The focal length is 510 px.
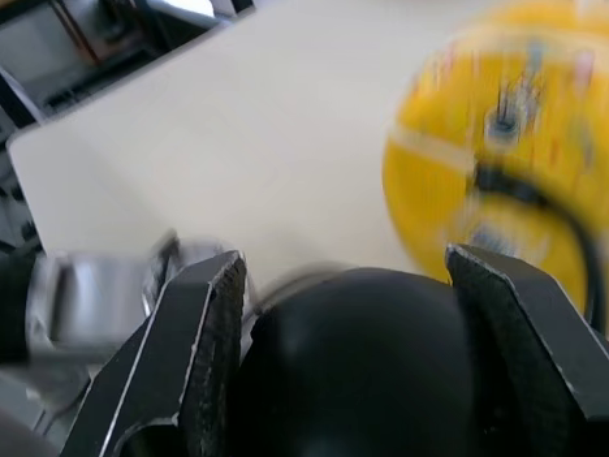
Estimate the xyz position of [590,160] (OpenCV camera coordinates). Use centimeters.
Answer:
(12.3, -2.9, 22.0)

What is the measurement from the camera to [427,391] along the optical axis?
70 millimetres

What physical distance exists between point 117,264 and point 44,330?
51 mm

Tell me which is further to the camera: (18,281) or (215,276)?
(18,281)

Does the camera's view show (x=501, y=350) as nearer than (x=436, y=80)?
Yes

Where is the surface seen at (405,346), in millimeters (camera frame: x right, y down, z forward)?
(15, 17, 74)

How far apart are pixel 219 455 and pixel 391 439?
0.025m

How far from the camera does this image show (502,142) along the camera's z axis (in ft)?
0.823

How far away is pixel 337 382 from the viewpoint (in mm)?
72

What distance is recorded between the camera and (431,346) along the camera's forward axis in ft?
0.244

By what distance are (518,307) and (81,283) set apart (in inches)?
10.29

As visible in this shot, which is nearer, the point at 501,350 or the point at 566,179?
the point at 501,350

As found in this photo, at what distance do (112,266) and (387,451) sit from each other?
25.0cm

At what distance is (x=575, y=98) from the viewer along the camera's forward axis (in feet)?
0.720

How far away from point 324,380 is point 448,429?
0.058ft

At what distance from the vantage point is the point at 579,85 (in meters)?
0.216

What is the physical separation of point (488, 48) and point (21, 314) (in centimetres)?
27.6

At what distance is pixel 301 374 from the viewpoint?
74 millimetres

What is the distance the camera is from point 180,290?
75mm

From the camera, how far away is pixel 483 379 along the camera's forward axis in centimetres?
7.2

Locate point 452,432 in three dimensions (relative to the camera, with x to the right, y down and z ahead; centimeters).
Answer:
(1.9, 2.7, 6.7)
